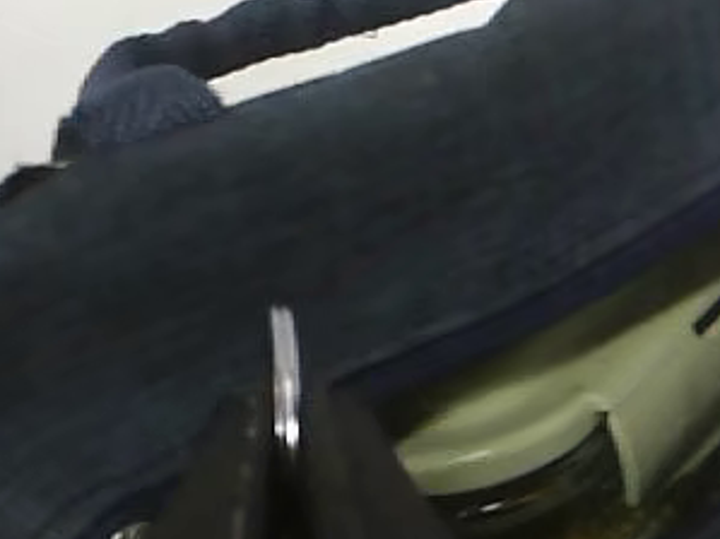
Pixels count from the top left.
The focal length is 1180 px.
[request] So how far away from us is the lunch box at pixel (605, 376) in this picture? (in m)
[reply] Somewhere near 0.20 meters.
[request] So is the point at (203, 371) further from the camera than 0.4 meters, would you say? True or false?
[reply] False.
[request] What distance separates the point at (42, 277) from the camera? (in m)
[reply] Estimated at 0.14 meters.
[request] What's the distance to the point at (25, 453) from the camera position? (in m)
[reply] 0.14 meters, roughly.
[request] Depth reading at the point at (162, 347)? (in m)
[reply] 0.15 meters or so.
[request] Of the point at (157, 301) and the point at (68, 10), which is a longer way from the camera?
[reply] Looks like the point at (68, 10).
